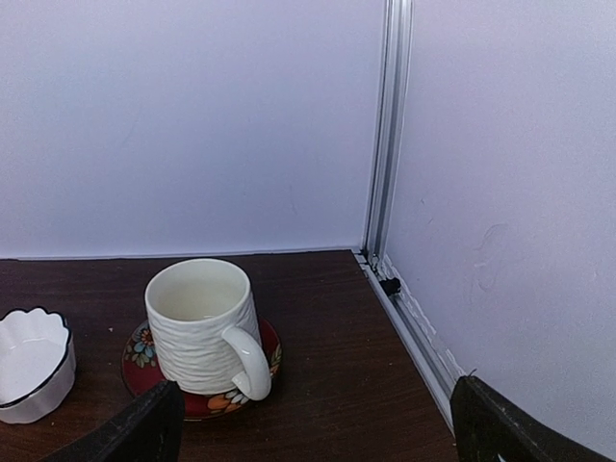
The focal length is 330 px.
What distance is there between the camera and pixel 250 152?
45.8cm

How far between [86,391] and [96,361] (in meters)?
0.041

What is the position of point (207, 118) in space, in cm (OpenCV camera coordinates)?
(-14.8, -15.4, 42.6)

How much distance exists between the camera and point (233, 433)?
0.226m

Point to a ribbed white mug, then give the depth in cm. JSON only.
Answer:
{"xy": [202, 322], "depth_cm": 22.1}

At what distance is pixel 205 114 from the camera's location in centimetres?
42.3

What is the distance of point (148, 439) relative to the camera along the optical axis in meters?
0.073

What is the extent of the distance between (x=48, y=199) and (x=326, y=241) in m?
0.479

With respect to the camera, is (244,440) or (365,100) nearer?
(244,440)

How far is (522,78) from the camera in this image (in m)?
0.224

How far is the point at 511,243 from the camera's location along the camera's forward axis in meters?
0.259

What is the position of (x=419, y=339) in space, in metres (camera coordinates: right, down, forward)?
(0.139, 0.144, 0.395)

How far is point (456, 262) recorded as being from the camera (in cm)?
34.5

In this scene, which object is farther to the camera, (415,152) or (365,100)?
(365,100)

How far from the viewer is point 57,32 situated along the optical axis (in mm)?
318

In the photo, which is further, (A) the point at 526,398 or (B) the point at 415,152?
(B) the point at 415,152

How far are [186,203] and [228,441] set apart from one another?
1.138 feet

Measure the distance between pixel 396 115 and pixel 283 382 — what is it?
1.264ft
